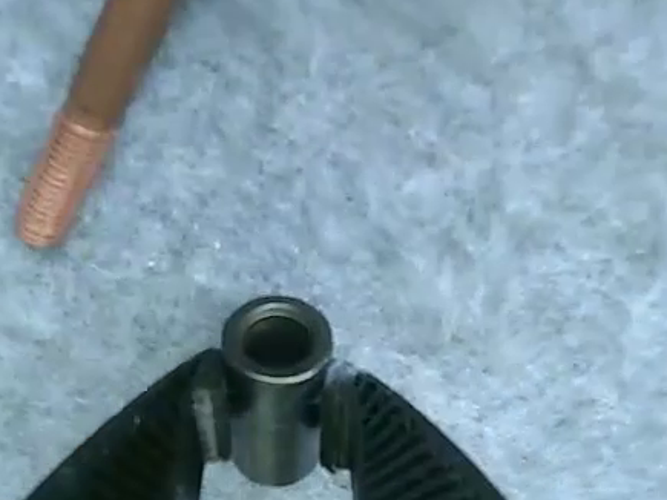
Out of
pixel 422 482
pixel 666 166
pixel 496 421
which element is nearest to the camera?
pixel 422 482

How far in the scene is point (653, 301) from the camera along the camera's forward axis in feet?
0.42

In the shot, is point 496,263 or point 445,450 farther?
point 496,263

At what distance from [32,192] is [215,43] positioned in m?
0.04

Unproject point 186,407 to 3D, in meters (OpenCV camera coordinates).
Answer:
(-0.023, 0.025, 0.110)

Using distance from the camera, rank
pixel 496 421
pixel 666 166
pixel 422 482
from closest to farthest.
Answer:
1. pixel 422 482
2. pixel 666 166
3. pixel 496 421

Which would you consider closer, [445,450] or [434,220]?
[445,450]

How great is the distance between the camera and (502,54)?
107 mm

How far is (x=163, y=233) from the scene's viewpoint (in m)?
0.12

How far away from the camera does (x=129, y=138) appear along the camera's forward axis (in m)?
0.12

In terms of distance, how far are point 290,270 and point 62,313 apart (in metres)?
0.04

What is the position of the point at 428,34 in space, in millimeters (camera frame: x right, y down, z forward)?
(15, -33, 106)

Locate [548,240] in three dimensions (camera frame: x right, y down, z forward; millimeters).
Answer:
(38, -2, 123)

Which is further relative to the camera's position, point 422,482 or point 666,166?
point 666,166

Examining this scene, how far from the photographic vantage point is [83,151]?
0.355ft

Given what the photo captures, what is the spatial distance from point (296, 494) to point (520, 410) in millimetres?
52

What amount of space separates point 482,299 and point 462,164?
0.03 meters

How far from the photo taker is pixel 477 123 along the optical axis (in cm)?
11.3

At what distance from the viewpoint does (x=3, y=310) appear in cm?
13.1

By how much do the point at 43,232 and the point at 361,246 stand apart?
0.06 m

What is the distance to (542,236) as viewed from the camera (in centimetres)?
12.2

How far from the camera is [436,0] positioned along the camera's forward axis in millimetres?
104

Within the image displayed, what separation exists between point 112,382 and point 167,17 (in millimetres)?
75
